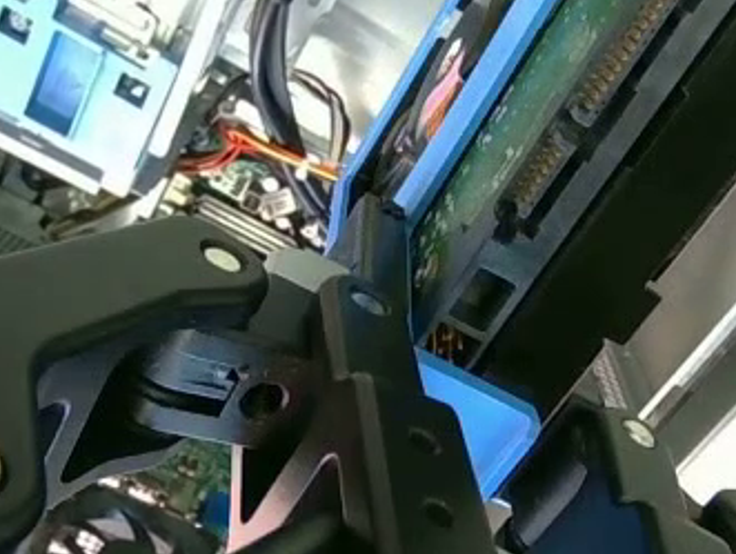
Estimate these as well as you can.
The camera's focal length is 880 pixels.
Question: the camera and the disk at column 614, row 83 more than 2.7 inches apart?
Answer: yes

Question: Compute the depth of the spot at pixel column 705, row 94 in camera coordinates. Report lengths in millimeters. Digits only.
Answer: 125

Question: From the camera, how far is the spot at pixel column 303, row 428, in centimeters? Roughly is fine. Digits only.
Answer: 12

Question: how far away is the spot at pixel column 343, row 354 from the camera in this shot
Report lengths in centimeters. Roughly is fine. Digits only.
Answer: 11

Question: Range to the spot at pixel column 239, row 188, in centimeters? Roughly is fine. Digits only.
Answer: 49

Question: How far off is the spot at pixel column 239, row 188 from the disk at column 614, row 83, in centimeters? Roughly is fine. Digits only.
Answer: 37

